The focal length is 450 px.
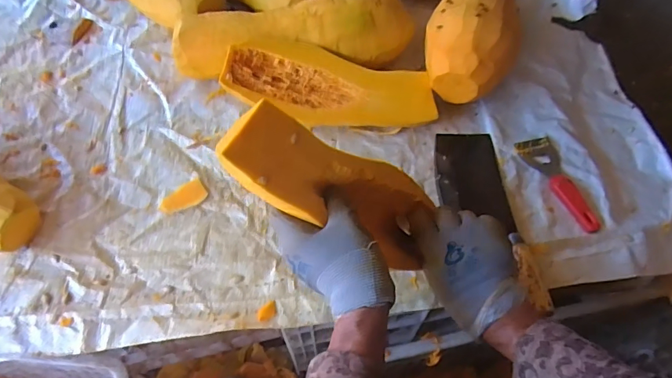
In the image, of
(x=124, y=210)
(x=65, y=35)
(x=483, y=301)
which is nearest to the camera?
(x=483, y=301)

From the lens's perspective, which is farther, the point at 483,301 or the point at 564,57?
the point at 564,57

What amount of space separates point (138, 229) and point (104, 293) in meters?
0.09

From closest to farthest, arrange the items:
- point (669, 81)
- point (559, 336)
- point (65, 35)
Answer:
point (559, 336) → point (65, 35) → point (669, 81)

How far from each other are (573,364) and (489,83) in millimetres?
387

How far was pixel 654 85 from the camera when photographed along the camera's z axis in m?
1.34

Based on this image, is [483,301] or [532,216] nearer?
[483,301]

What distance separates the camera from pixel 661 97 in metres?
1.30

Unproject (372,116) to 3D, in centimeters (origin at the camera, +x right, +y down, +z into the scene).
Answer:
(5.3, -10.3, 63.8)

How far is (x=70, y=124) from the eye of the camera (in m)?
0.66

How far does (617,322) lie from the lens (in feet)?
2.36

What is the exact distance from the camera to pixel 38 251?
0.56 metres

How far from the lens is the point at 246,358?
0.84 meters

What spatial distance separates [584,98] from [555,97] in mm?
80

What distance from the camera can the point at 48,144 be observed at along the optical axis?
64.4 centimetres

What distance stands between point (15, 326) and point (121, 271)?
0.12m

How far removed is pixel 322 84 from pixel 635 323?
617mm

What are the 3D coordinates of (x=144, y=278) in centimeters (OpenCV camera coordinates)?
(-22.7, 10.6, 53.1)

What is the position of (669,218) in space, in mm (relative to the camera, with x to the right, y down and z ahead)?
(474, 42, 634)

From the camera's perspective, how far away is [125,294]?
517 millimetres

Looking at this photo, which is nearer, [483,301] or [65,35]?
[483,301]

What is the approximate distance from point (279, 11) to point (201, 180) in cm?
26.7

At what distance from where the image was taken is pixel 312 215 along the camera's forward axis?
394 millimetres
